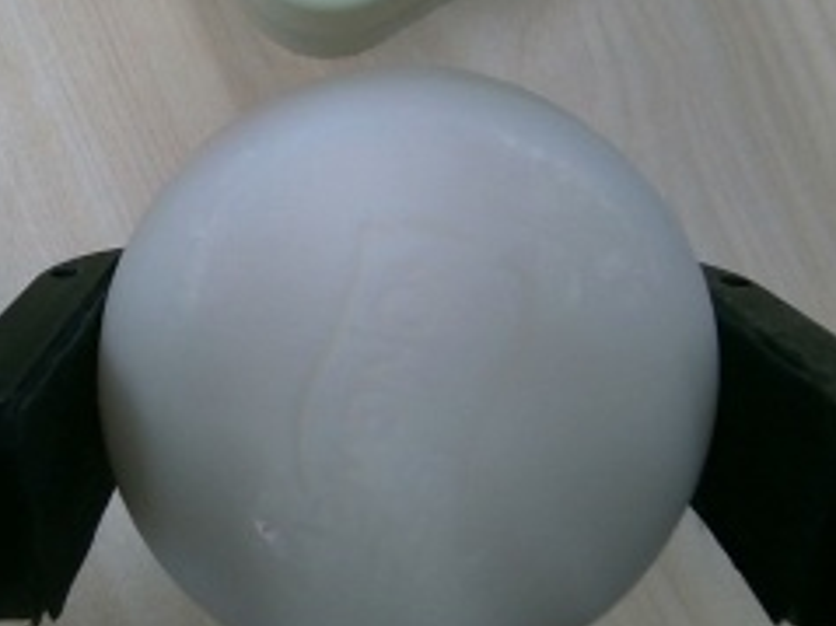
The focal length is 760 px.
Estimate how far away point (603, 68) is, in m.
0.17
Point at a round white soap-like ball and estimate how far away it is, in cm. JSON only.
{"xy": [411, 347], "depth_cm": 6.8}
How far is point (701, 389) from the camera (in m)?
0.07
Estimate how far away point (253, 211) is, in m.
0.07
